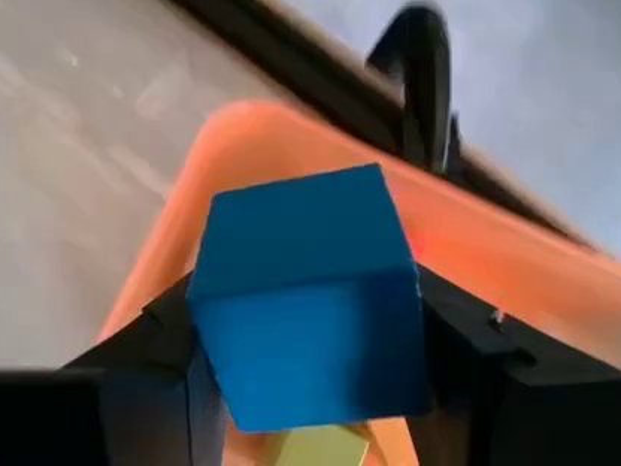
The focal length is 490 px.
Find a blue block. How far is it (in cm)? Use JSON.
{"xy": [305, 302], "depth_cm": 6.8}
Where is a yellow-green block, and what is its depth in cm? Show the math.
Position in the image: (327, 445)
Edge pixels: (275, 445), (367, 445)
Size in pixels = 367 − 275 = 92 px
True size ≈ 3.6 cm
Distance from the camera = focal length × true size / size in pixels = 490 × 3.6 / 92 = 19.2 cm
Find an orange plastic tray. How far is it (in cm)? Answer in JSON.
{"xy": [573, 293], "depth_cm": 19.3}
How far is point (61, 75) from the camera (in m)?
0.235
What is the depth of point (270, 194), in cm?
9.3
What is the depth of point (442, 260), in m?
0.211
